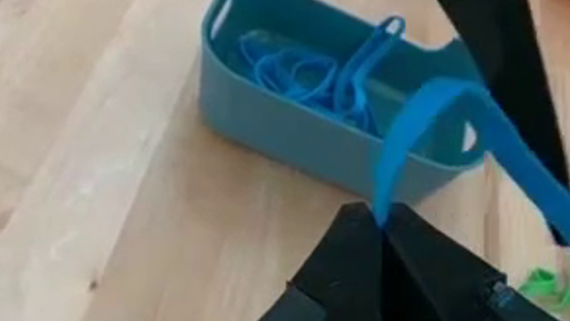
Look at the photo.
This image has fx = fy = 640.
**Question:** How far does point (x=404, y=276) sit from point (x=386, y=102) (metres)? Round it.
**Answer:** 0.31 metres

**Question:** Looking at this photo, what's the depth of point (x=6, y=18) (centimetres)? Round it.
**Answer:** 34 centimetres

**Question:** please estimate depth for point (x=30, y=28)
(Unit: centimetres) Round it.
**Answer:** 34 centimetres

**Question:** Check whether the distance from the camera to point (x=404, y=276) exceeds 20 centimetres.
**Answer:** no

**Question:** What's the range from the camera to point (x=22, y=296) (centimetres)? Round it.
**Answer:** 27 centimetres

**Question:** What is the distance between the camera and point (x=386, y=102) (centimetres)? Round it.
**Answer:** 38 centimetres

